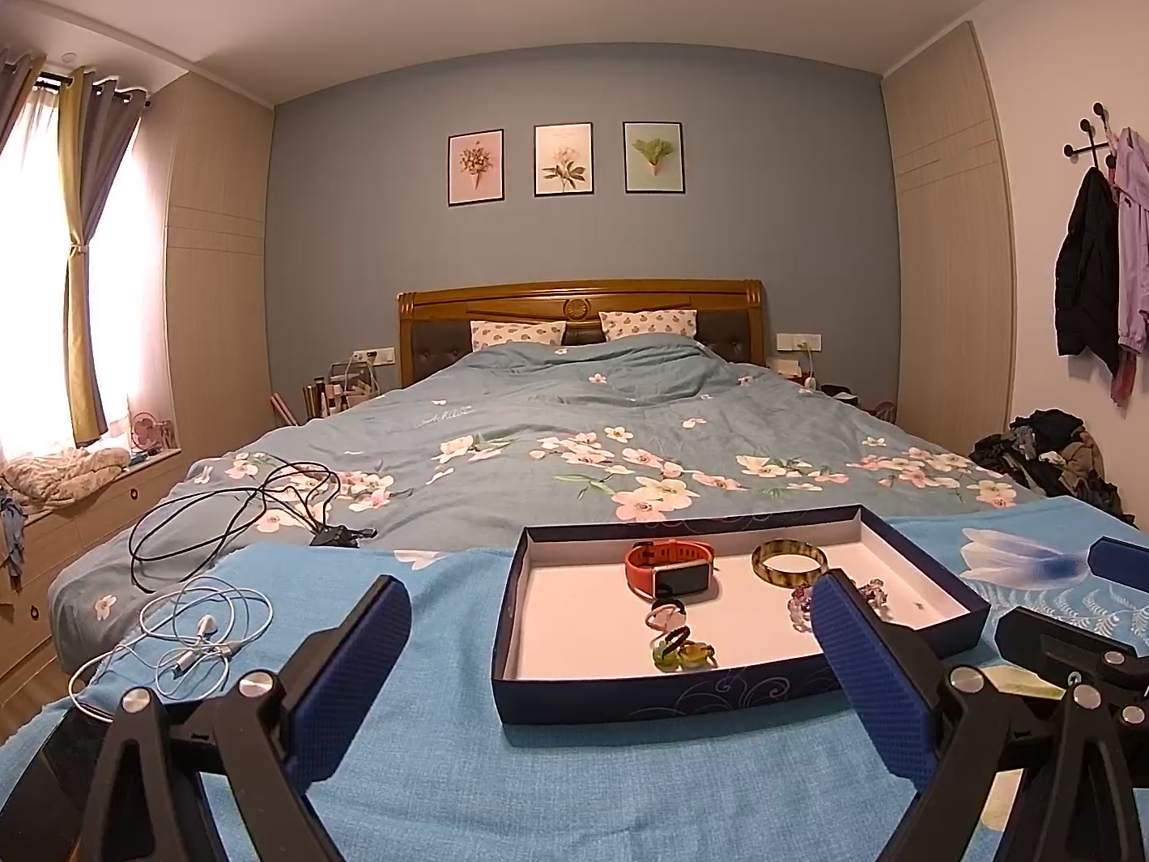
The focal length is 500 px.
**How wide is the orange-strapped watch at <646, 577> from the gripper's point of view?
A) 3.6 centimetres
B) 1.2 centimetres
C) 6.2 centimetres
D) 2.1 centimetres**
C) 6.2 centimetres

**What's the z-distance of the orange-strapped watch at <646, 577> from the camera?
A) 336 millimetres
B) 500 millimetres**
A) 336 millimetres

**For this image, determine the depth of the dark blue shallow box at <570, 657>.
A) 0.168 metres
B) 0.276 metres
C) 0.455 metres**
B) 0.276 metres

